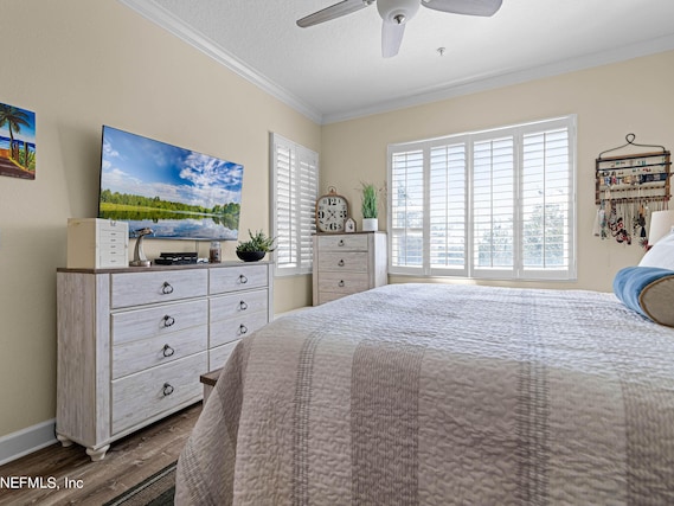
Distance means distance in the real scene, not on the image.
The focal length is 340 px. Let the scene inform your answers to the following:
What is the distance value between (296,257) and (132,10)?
102 inches

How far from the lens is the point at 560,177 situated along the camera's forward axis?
127 inches

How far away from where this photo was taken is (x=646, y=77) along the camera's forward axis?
2.93 meters

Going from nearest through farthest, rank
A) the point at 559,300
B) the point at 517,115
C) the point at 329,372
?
the point at 329,372 < the point at 559,300 < the point at 517,115

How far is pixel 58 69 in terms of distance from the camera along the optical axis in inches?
76.8

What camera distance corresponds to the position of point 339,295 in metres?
3.84

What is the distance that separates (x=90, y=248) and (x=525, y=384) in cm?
198

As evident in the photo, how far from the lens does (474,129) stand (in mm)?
3598

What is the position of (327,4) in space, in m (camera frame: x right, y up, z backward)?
(-0.07, 1.76, -2.42)

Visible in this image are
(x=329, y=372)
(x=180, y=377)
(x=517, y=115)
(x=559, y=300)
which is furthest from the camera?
(x=517, y=115)

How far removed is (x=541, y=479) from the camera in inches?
26.1

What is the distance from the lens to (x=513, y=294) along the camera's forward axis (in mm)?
1828

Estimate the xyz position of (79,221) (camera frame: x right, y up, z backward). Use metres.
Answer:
(-1.36, 0.17, -1.78)

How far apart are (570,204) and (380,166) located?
77.9 inches

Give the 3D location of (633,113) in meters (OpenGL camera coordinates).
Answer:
(2.54, 1.20, -2.97)

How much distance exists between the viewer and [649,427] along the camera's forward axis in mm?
620

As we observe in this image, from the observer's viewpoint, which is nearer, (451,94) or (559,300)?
(559,300)

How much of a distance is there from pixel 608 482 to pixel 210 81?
11.2 ft

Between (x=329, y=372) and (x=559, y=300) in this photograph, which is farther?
(x=559, y=300)

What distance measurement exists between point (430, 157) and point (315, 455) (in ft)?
11.6

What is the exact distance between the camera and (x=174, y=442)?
1.87 metres

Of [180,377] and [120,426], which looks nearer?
[120,426]

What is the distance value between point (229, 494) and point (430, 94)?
3968 millimetres
